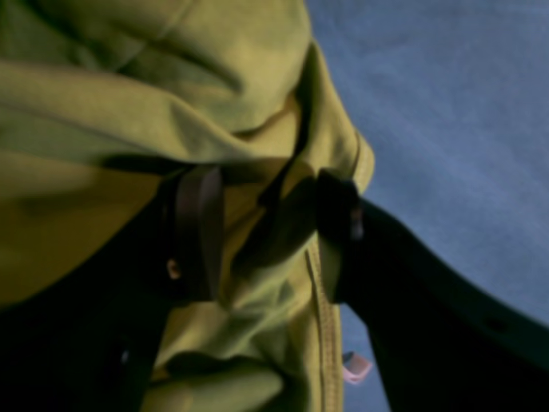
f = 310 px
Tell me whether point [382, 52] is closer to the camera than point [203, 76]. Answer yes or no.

no

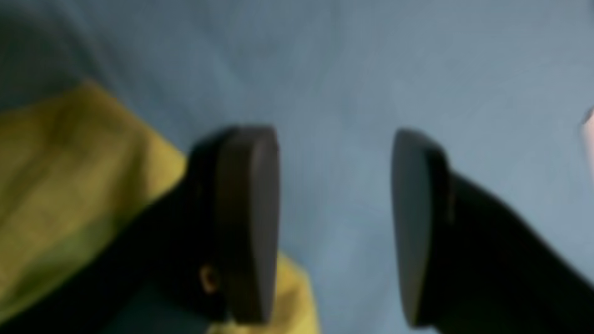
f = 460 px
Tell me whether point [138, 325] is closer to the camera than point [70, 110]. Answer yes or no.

yes

